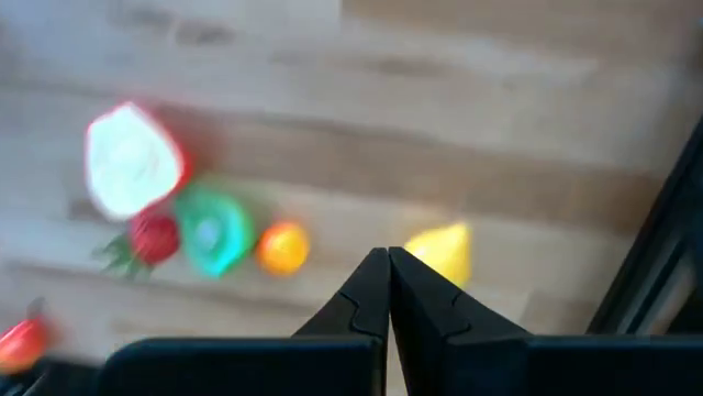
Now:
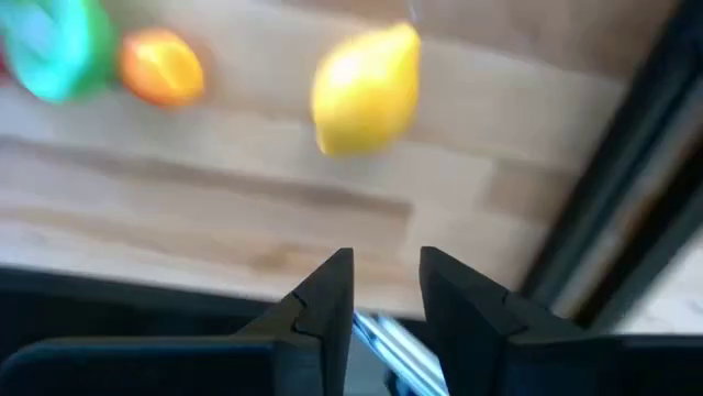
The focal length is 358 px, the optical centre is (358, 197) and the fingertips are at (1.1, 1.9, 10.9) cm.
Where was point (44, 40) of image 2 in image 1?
[210, 238]
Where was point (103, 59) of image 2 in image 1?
[247, 247]
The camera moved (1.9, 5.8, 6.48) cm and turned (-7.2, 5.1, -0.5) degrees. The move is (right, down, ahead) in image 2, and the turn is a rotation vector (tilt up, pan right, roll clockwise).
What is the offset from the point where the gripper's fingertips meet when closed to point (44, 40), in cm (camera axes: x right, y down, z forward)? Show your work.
Match in image 1: (210, 238)
Lens distortion: small
Corrected for the turn = (210, 238) rotated by (7.2, -5.1, 0.5) degrees = (172, 192)
Disparity in y = 192 - 40 = 152 px
Pixels from centre = 192 - 197 = -5 px
Depth = (focal length * move down - pixels from centre * move ahead) / disparity = (358 * 5.8 - (-5) * 6.48) / 152 = (2076.4 - (-32.4)) / 152 = 2108.8 / 152 = 13.9 cm
Right of the camera ≈ -12.3 cm
Down from the camera ≈ -6.2 cm
Offset = (right, down, depth) - fingertips = (-12.3, -6.2, 13.9) - (1.1, 1.9, 10.9) = (-13.4, -8.1, 3.0) cm
Would the fingertips close on that exact spot? no
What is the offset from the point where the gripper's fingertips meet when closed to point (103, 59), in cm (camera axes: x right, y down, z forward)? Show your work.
Match in image 1: (247, 247)
Lens distortion: small
Corrected for the turn = (247, 247) rotated by (7.2, -5.1, 0.5) degrees = (212, 201)
Disparity in y = 201 - 59 = 142 px
Pixels from centre = 201 - 197 = 4 px
Depth = (focal length * move down - pixels from centre * move ahead) / disparity = (358 * 5.8 - 4 * 6.48) / 142 = (2076.4 - 25.92) / 142 = 2050.48 / 142 = 14.4 cm
Right of the camera ≈ -10.4 cm
Down from the camera ≈ -5.6 cm
Offset = (right, down, depth) - fingertips = (-10.4, -5.6, 14.4) - (1.1, 1.9, 10.9) = (-11.5, -7.5, 3.5) cm
Would the fingertips close on that exact spot? no
